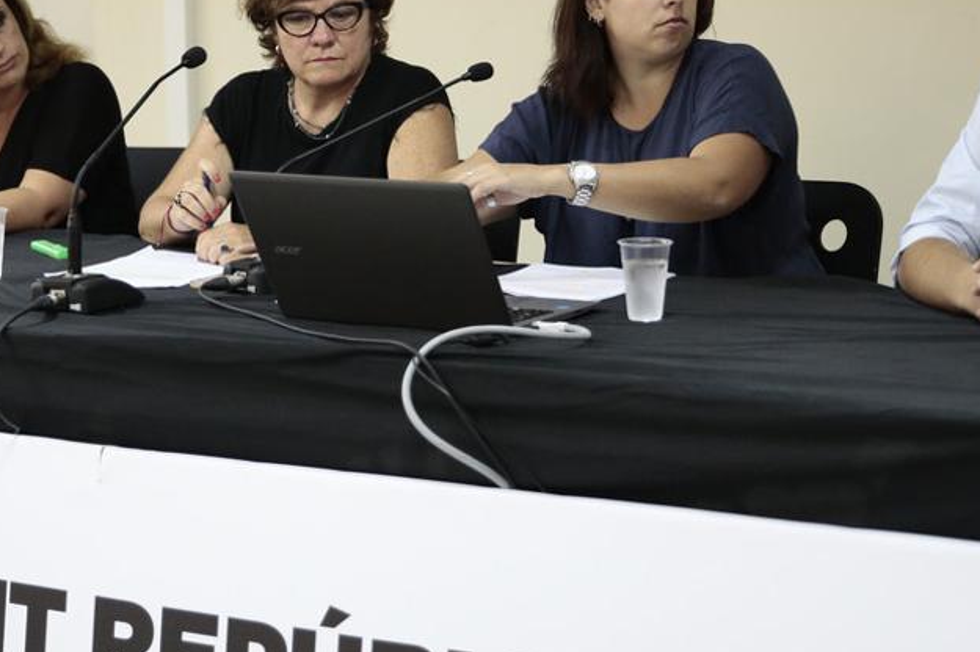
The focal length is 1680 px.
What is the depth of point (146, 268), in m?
2.352
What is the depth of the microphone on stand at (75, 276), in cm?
202.9
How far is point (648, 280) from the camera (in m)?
1.912
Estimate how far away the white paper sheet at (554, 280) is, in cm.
220.5
